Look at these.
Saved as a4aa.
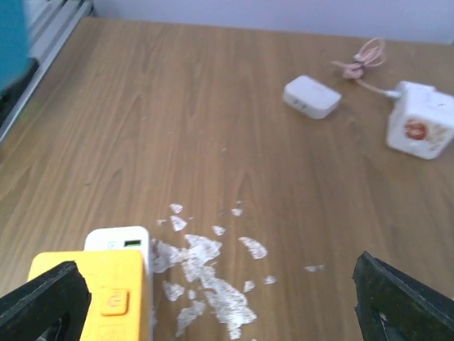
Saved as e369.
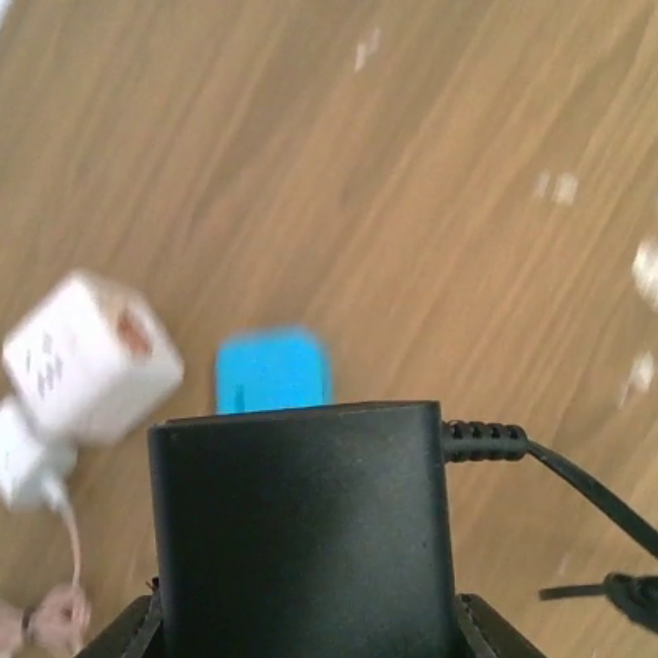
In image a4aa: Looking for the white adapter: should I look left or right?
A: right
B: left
A
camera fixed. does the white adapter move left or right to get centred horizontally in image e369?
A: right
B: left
A
